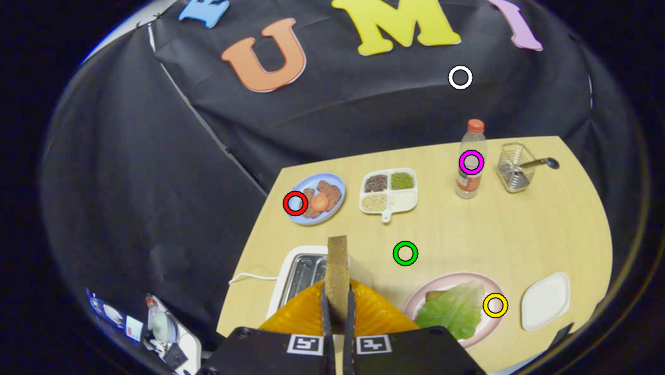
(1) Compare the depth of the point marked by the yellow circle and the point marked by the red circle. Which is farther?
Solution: The point marked by the red circle sits farther back.
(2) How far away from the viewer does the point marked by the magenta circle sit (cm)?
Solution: Maybe 36.2cm.
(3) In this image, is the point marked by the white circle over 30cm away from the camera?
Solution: yes
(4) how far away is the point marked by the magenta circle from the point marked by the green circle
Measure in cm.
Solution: Best guess: 27.6cm.
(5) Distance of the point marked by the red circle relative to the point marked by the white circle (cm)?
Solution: 76.3cm
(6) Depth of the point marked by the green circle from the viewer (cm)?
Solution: Around 42.1cm.
